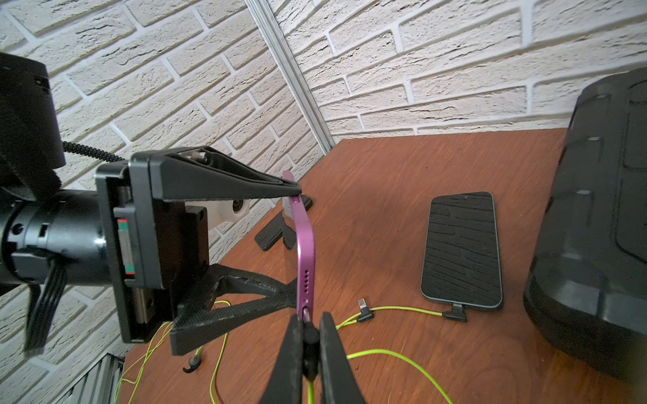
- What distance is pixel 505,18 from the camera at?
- 29.1 cm
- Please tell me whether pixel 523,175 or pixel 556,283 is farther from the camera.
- pixel 523,175
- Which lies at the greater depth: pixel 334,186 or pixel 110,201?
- pixel 334,186
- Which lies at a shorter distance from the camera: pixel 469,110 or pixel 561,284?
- pixel 561,284
